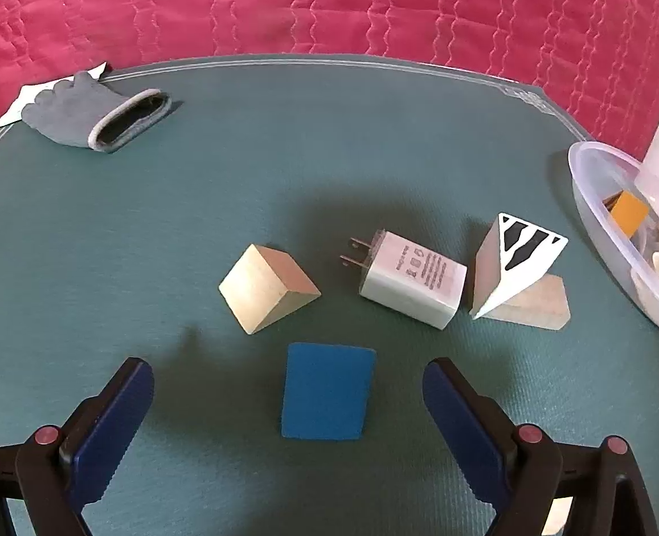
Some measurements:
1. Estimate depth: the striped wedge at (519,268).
12.9 centimetres
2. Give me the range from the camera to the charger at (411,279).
14.7 centimetres
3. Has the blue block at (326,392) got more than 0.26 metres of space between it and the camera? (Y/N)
N
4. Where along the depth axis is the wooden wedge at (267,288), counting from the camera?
14.4 centimetres
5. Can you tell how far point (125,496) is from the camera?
9.4 centimetres
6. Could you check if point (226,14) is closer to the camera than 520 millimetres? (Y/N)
Y
